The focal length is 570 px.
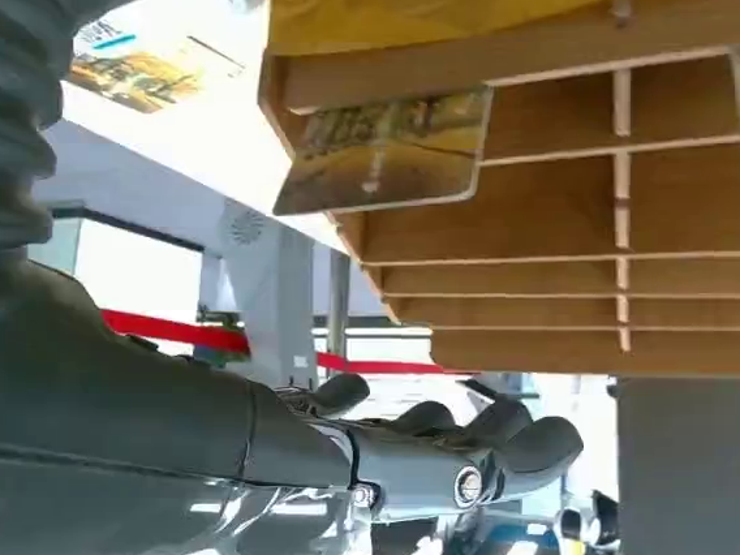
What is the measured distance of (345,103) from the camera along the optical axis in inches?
6.56

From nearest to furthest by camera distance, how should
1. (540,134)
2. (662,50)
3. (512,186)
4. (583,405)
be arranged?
(662,50) → (540,134) → (512,186) → (583,405)

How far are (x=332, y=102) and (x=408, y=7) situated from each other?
3.5 cm

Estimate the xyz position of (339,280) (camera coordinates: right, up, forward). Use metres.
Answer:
(-0.106, -0.011, 2.104)

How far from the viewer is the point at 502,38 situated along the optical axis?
14.8 cm

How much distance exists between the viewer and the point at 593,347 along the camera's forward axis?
0.257 m

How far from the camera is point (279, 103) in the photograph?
0.177 metres

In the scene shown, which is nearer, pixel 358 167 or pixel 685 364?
pixel 358 167

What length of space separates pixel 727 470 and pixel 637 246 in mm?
209

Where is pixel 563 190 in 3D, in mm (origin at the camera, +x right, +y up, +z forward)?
(74, 33, 209)

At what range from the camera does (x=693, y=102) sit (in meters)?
0.147

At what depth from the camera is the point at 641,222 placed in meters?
0.191

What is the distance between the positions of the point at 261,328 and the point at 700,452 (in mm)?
1286

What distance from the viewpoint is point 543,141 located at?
163mm

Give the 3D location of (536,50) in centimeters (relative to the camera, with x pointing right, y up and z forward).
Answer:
(4.4, 6.0, 14.3)

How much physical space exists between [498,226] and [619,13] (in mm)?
94

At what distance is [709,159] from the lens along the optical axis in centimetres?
18.7

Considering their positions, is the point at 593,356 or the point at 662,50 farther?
the point at 593,356

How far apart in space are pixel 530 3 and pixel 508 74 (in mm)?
21

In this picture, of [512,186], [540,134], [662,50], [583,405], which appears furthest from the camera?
[583,405]

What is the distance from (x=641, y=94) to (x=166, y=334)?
4.217 feet

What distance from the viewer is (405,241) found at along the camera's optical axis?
0.747ft

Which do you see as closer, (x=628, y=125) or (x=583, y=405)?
(x=628, y=125)
